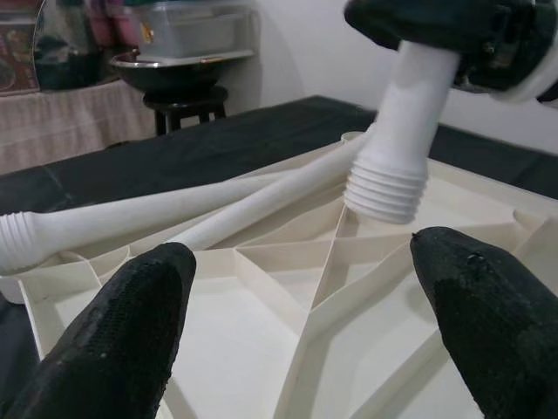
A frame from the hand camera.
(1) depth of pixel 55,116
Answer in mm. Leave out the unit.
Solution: 1110
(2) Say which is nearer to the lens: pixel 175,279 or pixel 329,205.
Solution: pixel 175,279
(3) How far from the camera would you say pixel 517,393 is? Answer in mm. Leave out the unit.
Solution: 62
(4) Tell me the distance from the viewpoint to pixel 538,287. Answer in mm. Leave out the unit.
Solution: 67
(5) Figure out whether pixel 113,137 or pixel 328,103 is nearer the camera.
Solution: pixel 328,103
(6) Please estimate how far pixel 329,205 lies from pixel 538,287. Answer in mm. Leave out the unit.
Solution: 348
